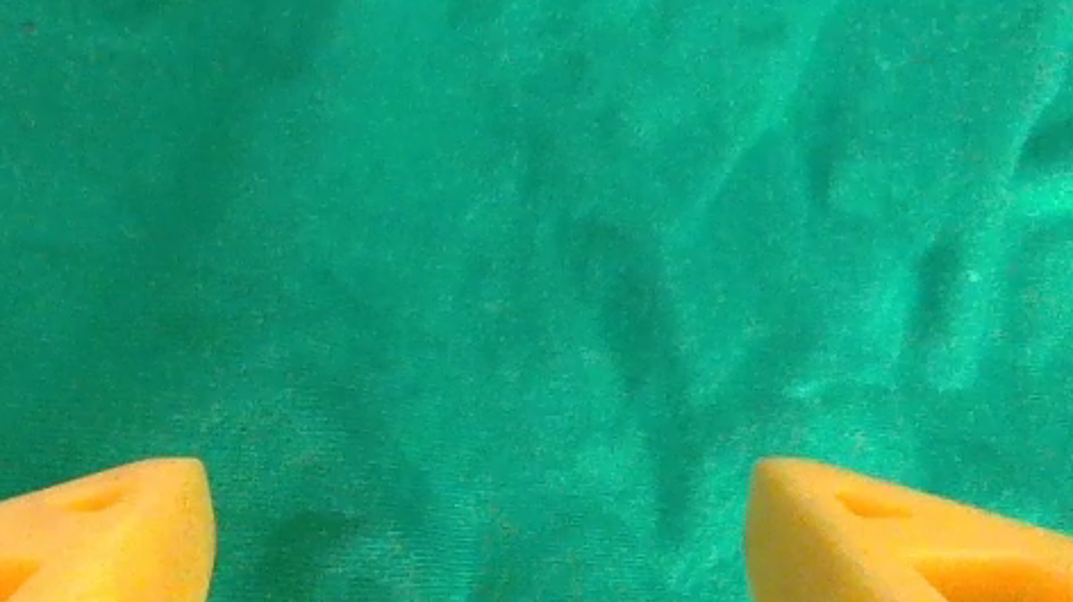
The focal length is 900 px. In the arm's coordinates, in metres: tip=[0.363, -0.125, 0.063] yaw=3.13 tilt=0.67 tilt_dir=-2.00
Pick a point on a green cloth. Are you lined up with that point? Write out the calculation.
Green cloth: pixel (471, 87)
Spot straight below the gripper: (394, 455)
Offset right in the image ≈ 0.011 m
Offset up in the image ≈ 0.056 m
Image right, in the arm's axes = (cos(yaw), sin(yaw)) = (cos(3.13), sin(3.13)) = (-1.000, 0.012)
Image up, in the arm's axes = (-sin(yaw), cos(yaw)) = (-0.012, -1.000)
Move = offset right × image right + offset up × image up = 0.011 × (-1.000, 0.012) + 0.056 × (-0.012, -1.000) = (-0.012, -0.056) m
Goal = tip + move = (0.363, -0.125) + (-0.012, -0.056) = (0.351, -0.181) m
Length of the move = √((-0.012)² + (-0.056)²) = 0.057 m
Lined up (within 0.02 m)? 0.057 ≥ 0.02, so no
